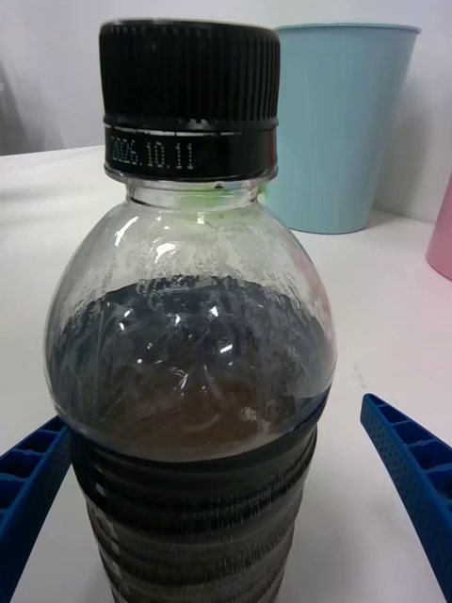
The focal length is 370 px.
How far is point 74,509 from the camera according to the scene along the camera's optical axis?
173 millimetres

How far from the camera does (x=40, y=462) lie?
0.337 feet

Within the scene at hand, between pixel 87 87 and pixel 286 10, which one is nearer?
pixel 286 10

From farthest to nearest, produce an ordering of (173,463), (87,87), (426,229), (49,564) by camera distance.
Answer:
(87,87) → (426,229) → (49,564) → (173,463)

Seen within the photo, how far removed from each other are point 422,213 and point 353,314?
1.013ft

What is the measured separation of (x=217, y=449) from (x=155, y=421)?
12 mm

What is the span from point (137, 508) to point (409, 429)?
88 millimetres

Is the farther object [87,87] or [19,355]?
[87,87]

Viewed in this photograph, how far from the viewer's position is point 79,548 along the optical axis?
0.159m

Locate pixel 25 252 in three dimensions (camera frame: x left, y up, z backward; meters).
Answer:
(0.219, 0.057, -0.411)

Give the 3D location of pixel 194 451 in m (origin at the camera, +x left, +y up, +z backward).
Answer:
(0.005, -0.026, -0.065)

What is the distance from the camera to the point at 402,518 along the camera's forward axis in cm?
17.3

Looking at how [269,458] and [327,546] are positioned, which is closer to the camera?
[269,458]

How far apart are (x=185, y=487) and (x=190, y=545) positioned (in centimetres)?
2.2

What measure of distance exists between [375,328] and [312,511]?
0.572ft

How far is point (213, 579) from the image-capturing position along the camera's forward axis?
9.2 centimetres

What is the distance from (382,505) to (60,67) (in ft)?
4.713

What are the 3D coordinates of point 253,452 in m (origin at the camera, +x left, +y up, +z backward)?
(-0.006, -0.028, -0.070)

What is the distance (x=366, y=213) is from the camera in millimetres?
493

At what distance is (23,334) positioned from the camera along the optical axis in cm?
28.5

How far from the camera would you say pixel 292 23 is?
570 millimetres

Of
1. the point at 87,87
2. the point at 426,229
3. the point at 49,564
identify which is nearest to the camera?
the point at 49,564

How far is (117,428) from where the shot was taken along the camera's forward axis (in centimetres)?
6.8
